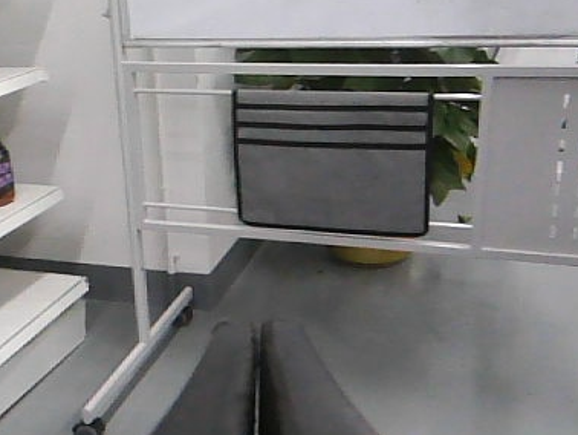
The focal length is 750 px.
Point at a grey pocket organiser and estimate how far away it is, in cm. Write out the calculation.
Pixel: (327, 161)
Opposite edges: (236, 160), (427, 164)
Size in the image = sqrt((427 - 236)^2 + (164 - 160)^2) = 191 px
Actual size: about 38.6 cm
Depth = focal length * actual size / size in the image = 750 * 38.6 / 191 = 151.6 cm
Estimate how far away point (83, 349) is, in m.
1.98
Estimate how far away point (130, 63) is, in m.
1.57
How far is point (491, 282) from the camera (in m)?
2.21
